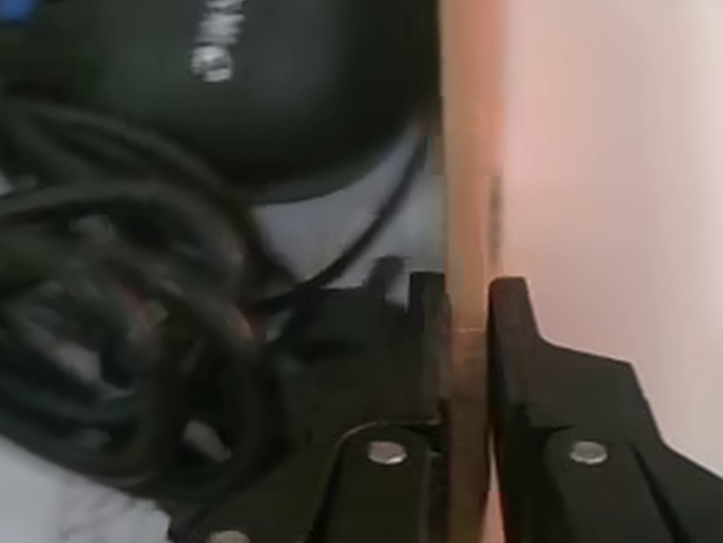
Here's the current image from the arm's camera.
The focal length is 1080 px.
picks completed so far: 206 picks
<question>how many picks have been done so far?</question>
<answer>206 picks</answer>
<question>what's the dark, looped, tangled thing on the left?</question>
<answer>a bundle of cable</answer>
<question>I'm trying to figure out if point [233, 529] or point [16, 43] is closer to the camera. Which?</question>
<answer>Point [233, 529]</answer>
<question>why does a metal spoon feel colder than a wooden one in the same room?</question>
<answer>metal conducts heat away from your hand faster than wood does.</answer>
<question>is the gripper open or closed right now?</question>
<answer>it's nearly closed, with just a narrow gap around a thin tan edge.</answer>
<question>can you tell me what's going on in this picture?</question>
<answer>a black gripper has its fingers on either side of a thin tan edge, with a bundle of dark cable and a rounded black object on the left and a pale pinkish surface on the right.</answer>
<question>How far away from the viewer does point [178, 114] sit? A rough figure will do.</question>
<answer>Around 19 cm</answer>
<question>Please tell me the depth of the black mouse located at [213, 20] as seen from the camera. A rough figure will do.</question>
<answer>Around 19 cm</answer>
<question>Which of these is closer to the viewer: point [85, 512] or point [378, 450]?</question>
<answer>Point [378, 450]</answer>
